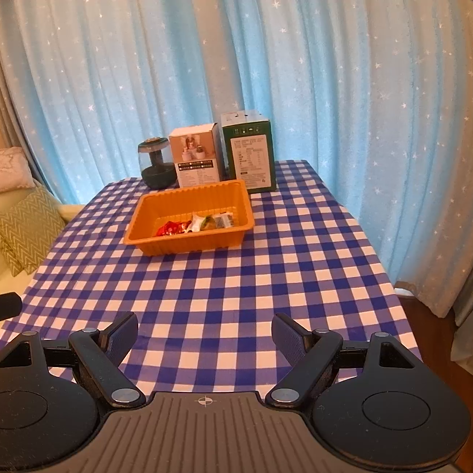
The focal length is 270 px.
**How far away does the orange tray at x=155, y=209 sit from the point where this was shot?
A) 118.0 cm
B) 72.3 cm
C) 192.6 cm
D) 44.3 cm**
B) 72.3 cm

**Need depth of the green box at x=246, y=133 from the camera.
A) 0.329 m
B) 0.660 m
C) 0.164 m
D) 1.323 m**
B) 0.660 m

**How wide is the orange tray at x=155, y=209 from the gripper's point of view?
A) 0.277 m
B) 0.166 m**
A) 0.277 m

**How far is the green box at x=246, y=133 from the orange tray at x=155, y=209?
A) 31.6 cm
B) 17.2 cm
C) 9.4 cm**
A) 31.6 cm

